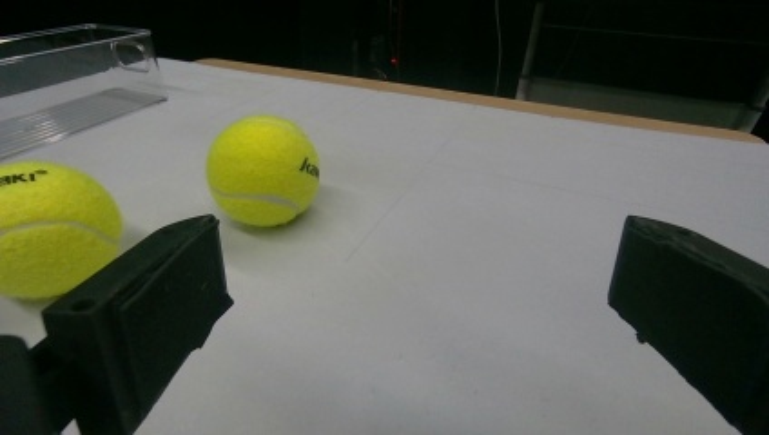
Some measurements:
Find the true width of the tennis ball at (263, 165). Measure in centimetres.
about 6.0 centimetres
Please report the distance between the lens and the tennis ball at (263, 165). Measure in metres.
about 0.208 metres
